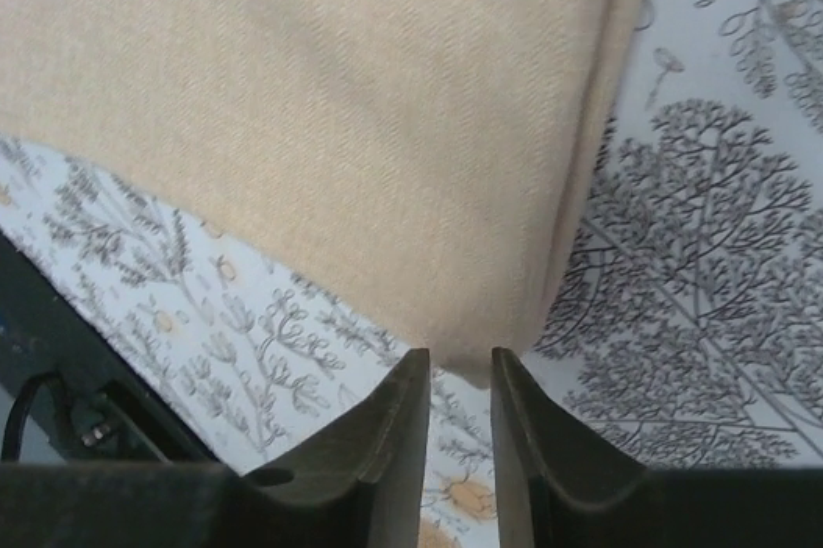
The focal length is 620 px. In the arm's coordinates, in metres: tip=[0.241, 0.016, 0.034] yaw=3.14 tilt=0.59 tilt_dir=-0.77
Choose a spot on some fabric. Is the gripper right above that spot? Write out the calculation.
Fabric: pixel (372, 88)
Where the gripper would land: (490, 325)
Offset right in the picture ~ -0.033 m
Offset up in the picture ~ 0.059 m
Picture right, in the arm's axes = (cos(yaw), sin(yaw)) = (cos(3.14), sin(3.14)) = (-1.000, 0.002)
Picture up, in the arm's axes = (-sin(yaw), cos(yaw)) = (-0.002, -1.000)
Move = offset right * picture right + offset up * picture up = -0.033 * (-1.000, 0.002) + 0.059 * (-0.002, -1.000) = (0.033, -0.059) m
Target = tip + move = (0.241, 0.016) + (0.033, -0.059) = (0.274, -0.043) m
Length of the move = sqrt(0.033**2 + (-0.059)**2) = 0.068 m
Lined up (within 0.02 m)? 0.068 >= 0.02, so no
